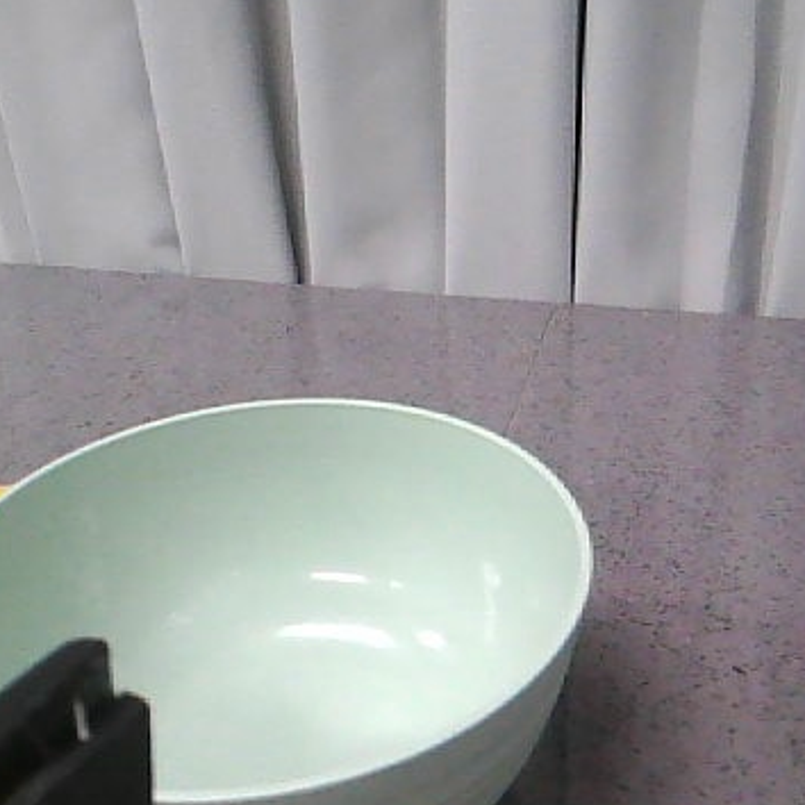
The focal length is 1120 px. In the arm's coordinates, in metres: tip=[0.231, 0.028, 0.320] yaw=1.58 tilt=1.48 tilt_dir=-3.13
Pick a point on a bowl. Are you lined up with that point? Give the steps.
Bowl: at (335, 587)
Spot straight below the gripper: below the image
Offset right in the image ≈ -0.066 m
Offset up in the image ≈ 0.267 m
Image right, in the arm's axes = (cos(yaw), sin(yaw)) = (cos(1.58), sin(1.58)) = (-0.009, 1.000)
Image up, in the arm's axes = (-sin(yaw), cos(yaw)) = (-1.000, -0.009)
Move = offset right × image right + offset up × image up = -0.066 × (-0.009, 1.000) + 0.267 × (-1.000, -0.009) = (-0.266, -0.068) m
Goal = tip + move = (0.231, 0.028) + (-0.266, -0.068) = (-0.035, -0.040) m
Length of the move = √((-0.266)² + (-0.068)²) = 0.275 m
Lined up (within 0.02 m)? 0.275 ≥ 0.02, so no
